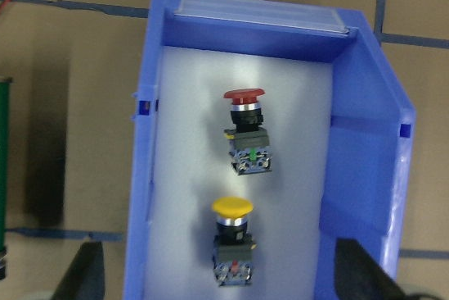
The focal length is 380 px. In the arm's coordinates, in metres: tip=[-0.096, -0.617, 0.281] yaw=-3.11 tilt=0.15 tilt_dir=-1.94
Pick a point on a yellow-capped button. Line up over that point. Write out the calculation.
Yellow-capped button: at (235, 238)
Where the gripper would land: (188, 171)
Error right in the picture ≈ 0.043 m
Error up in the picture ≈ -0.063 m
Picture right, in the arm's axes = (cos(yaw), sin(yaw)) = (cos(-3.11), sin(-3.11)) = (-1.000, -0.032)
Picture up, in the arm's axes = (-sin(yaw), cos(yaw)) = (0.032, -1.000)
Move = error right × picture right + error up × picture up = 0.043 × (-1.000, -0.032) + (-0.063) × (0.032, -1.000) = (-0.045, 0.062) m
Target = tip + move = (-0.096, -0.617) + (-0.045, 0.062) = (-0.141, -0.555) m
Distance to move = √((-0.045)² + 0.062²) = 0.077 m
Lined up before moving (within 0.02 m)? 0.077 ≥ 0.02, so no
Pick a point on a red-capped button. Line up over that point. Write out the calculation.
Red-capped button: at (246, 129)
Where the gripper would land: (188, 171)
Error right in the picture ≈ 0.055 m
Error up in the picture ≈ 0.044 m
Picture right, in the arm's axes = (cos(yaw), sin(yaw)) = (cos(-3.11), sin(-3.11)) = (-1.000, -0.032)
Picture up, in the arm's axes = (-sin(yaw), cos(yaw)) = (0.032, -1.000)
Move = error right × picture right + error up × picture up = 0.055 × (-1.000, -0.032) + 0.044 × (0.032, -1.000) = (-0.054, -0.046) m
Target = tip + move = (-0.096, -0.617) + (-0.054, -0.046) = (-0.150, -0.663) m
Distance to move = √((-0.054)² + (-0.046)²) = 0.071 m
Lined up before moving (within 0.02 m)? 0.071 ≥ 0.02, so no
